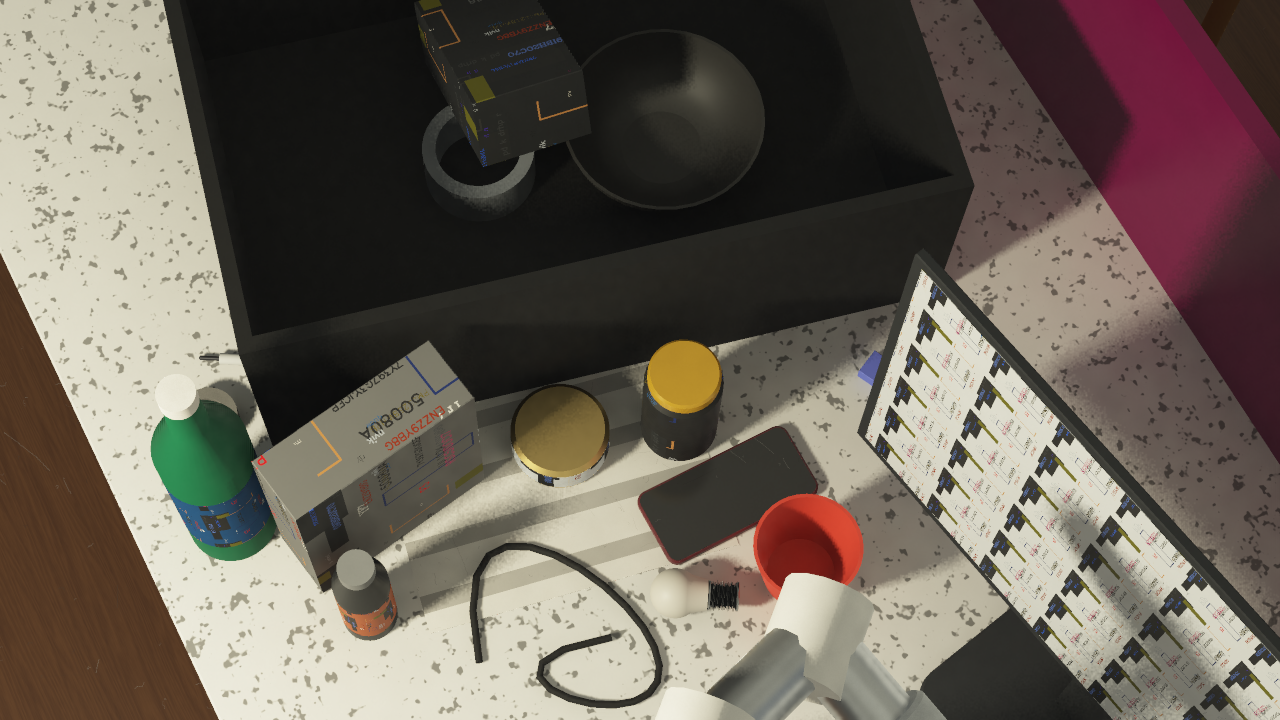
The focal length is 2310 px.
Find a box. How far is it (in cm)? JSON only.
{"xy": [374, 463], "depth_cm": 178.0}
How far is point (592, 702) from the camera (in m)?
1.912
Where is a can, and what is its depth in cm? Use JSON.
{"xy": [560, 435], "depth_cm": 196.7}
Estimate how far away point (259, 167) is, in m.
2.090
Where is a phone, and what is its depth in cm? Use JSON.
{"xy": [725, 494], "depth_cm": 197.9}
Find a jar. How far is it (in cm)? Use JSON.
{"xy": [681, 400], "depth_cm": 187.9}
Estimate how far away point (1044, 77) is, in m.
2.104
